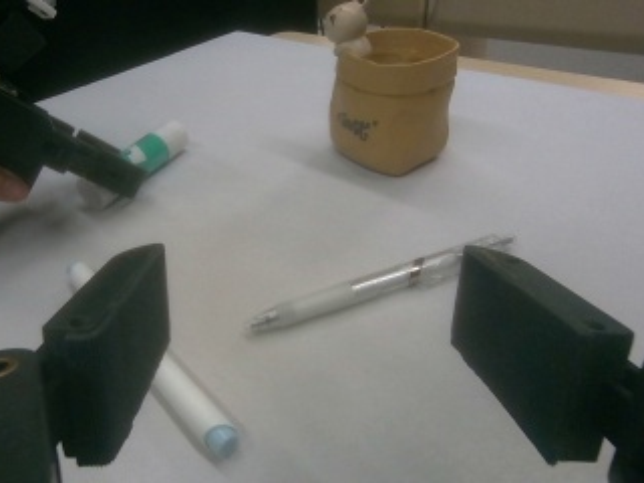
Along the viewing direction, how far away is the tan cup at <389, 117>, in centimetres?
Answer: Its depth is about 27.7 cm.
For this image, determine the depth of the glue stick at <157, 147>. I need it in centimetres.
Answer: Roughly 33.6 cm from the viewpoint.
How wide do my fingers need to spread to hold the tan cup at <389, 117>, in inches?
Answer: Just about 3.0 in.
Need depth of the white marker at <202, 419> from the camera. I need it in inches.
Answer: Estimated at 6.7 in.
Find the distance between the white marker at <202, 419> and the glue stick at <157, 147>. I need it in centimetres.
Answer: Roughly 22.6 cm in a straight line.
